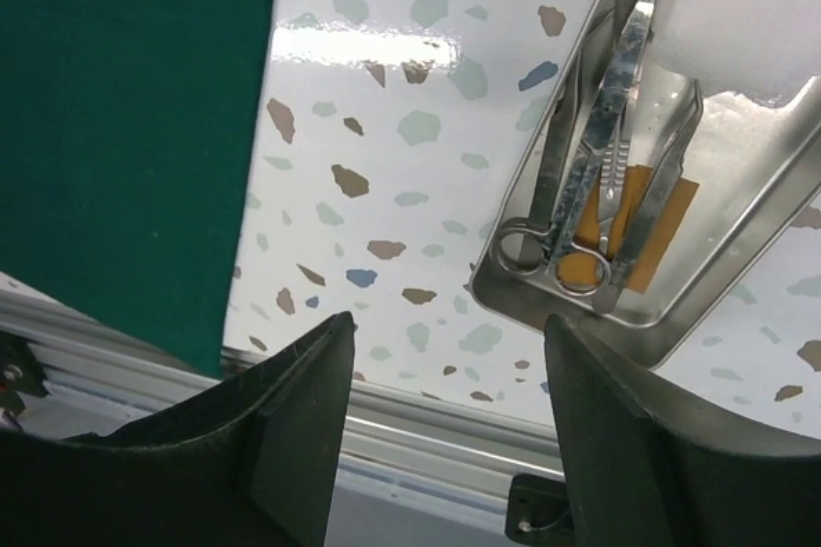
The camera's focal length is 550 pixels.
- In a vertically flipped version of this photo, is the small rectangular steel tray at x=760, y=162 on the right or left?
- Right.
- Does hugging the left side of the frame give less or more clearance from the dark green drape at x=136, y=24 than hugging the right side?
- Less.
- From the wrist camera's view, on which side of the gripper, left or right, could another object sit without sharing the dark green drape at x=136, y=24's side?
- Right.
